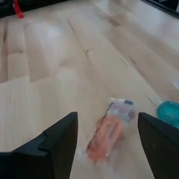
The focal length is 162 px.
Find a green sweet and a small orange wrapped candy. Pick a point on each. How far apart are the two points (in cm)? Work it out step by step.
Green sweet: at (172, 112), depth ≈ 14.8 cm
Small orange wrapped candy: at (104, 135), depth ≈ 15.0 cm
Difference across the image ≈ 6.6 cm
Depth difference = 15.0 − 14.8 = 0.2 cm
Straight-line distance = √(difference across the image² + depth difference²) = √(6.6² + 0.2²) = 6.6 cm
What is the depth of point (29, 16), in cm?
39.3
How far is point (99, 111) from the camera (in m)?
0.170
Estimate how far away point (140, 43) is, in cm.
25.1
